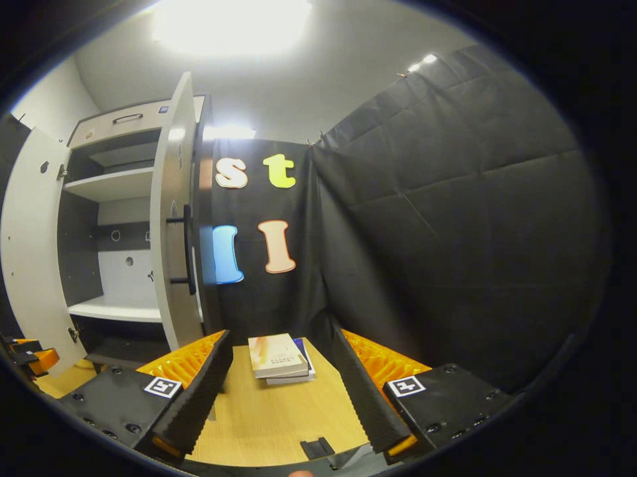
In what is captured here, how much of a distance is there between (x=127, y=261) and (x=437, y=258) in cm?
115.9

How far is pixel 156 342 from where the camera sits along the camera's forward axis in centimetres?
51.9

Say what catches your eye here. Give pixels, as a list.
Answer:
- table [268, 417]

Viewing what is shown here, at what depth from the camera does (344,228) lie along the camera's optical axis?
110.6 cm

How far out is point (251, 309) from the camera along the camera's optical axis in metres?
0.970

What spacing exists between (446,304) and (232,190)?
3.904 feet

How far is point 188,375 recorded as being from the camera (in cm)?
7.0

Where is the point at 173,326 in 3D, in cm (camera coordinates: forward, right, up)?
(21.4, -19.0, -13.8)

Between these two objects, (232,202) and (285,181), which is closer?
(232,202)

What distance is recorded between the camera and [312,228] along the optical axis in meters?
1.266

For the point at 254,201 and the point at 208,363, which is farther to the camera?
the point at 254,201

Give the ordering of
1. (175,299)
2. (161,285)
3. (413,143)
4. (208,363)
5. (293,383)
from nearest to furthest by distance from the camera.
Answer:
(208,363) → (161,285) → (175,299) → (293,383) → (413,143)

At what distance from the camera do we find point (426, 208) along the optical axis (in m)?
0.710

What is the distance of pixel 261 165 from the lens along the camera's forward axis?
123.5 centimetres

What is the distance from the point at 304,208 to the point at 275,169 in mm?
343

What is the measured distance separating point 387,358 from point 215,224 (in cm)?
104.7

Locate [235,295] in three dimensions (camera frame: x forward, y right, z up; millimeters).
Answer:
(941, -398, -320)

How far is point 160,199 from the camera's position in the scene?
0.216 m
